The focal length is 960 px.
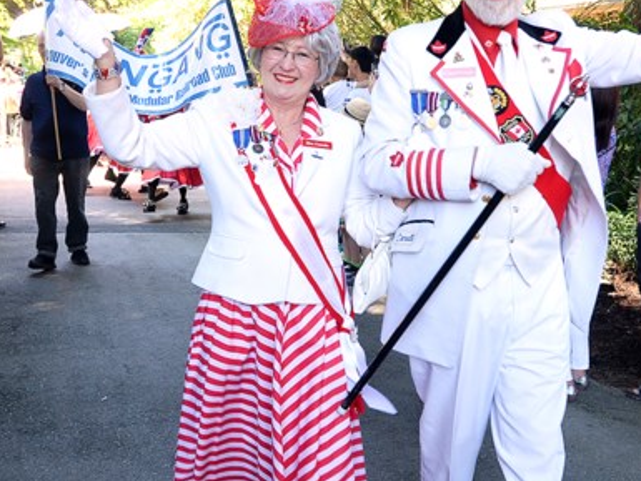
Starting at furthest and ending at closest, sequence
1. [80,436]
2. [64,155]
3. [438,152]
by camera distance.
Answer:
[64,155]
[80,436]
[438,152]

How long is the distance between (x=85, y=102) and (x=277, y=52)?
24.2 inches

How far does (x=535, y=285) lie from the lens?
300 cm

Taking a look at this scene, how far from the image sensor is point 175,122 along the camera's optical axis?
10.5ft

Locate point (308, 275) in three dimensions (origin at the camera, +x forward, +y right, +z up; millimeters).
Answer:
(3070, -30, -112)

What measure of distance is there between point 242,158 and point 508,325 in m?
1.00

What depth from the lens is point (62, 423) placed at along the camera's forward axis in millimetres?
5182

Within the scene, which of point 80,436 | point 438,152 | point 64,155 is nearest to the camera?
point 438,152

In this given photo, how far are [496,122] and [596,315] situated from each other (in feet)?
15.4

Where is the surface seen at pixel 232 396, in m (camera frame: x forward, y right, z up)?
(3.24, -0.29, -0.52)

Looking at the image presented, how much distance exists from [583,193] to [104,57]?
1569 mm

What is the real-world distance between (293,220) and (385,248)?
1.06 ft

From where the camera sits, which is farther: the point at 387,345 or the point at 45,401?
the point at 45,401

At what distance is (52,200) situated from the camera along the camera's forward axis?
362 inches

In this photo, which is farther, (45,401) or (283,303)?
(45,401)

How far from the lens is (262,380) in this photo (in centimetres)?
314

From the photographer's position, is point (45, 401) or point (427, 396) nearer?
point (427, 396)

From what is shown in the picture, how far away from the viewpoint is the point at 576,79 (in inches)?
119

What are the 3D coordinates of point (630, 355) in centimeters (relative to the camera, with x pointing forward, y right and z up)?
(635, 213, -79)

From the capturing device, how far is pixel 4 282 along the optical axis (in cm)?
859

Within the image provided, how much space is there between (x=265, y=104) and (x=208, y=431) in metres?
1.11

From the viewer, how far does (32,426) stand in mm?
5142

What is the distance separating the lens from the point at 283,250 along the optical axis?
3094mm
